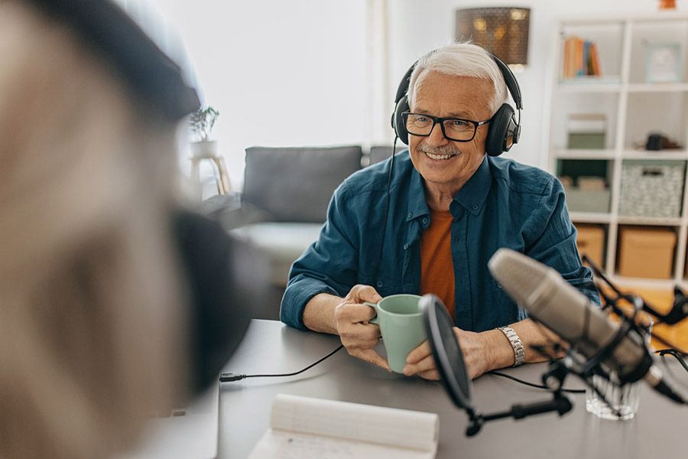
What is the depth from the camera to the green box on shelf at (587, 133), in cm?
340.0
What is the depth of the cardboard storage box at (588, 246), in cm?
338.9
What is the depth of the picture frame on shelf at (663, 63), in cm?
328.1
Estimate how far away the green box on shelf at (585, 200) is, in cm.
341.6
